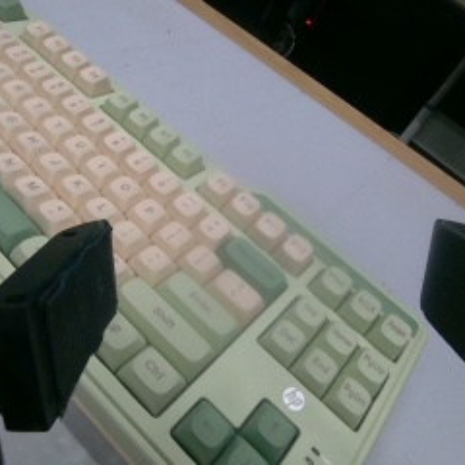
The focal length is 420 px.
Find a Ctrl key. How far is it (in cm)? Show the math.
Position in the image: (152, 380)
Edge pixels: (133, 359), (170, 399)
Span in the image = sqrt((170 - 133)^2 + (399 - 359)^2) = 54 px
Actual span ≈ 2.1 cm
Distance from the camera = focal length * actual span / span in the image = 420 * 2.1 / 54 = 16.3 cm
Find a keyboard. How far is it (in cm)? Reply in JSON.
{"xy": [248, 369], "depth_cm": 18.3}
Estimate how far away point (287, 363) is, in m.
0.190
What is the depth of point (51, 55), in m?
0.274
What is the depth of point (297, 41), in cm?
191.9
